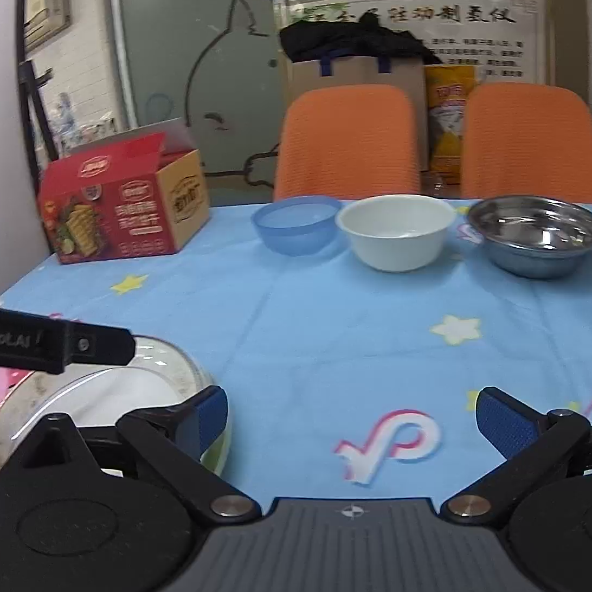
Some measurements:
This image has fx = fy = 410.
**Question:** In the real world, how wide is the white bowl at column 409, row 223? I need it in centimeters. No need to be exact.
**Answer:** About 9 cm, judging by the image.

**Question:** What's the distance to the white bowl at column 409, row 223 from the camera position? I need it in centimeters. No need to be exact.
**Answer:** Maybe 43 cm.

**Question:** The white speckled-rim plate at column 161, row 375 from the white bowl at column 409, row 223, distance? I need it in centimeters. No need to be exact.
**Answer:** Approximately 29 cm.

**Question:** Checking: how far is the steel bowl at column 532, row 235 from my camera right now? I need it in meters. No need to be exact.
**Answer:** Its depth is about 0.39 m.

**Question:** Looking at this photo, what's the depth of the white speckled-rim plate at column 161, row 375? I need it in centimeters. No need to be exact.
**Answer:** 24 cm from the camera.

